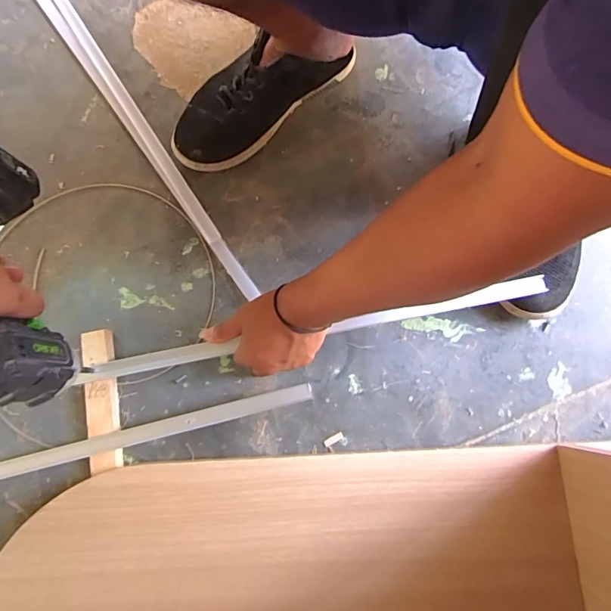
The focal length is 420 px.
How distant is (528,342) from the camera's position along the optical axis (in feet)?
1.595

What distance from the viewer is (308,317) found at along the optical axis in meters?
0.379

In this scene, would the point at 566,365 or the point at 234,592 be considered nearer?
the point at 234,592

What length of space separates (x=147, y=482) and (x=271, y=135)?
0.431 metres

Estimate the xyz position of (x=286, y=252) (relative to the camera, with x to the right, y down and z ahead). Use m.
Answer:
(-0.023, -0.065, 0.515)

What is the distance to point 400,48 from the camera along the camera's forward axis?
0.569 meters

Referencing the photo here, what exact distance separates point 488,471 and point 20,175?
53.7 cm

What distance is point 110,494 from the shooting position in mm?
430

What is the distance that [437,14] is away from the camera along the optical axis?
35.2cm

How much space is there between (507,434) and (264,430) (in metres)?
0.269

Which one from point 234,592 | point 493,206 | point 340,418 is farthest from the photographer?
point 340,418

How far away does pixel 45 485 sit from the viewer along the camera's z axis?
0.467m

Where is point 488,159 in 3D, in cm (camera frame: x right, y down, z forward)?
(8.5, -6.8, 19.7)

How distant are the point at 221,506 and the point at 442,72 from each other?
1.929ft

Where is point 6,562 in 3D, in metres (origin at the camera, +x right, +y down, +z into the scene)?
(-0.297, 0.255, 0.421)

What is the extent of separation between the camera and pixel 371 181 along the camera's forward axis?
1.743ft

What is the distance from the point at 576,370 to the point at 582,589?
0.215m

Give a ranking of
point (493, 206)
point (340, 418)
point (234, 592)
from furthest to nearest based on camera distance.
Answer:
1. point (340, 418)
2. point (234, 592)
3. point (493, 206)

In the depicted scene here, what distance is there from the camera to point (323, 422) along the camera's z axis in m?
0.474

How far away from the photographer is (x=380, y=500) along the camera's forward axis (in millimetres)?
417

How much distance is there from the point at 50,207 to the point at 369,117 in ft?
1.391

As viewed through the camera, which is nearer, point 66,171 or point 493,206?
point 493,206

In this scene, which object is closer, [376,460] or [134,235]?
[376,460]
